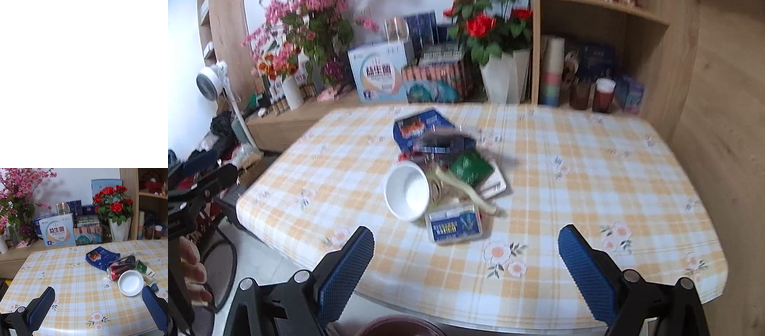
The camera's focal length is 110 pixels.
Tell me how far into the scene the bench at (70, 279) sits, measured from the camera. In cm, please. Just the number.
46.8
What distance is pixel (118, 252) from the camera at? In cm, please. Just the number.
61.5
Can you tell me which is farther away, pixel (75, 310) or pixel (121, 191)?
pixel (121, 191)
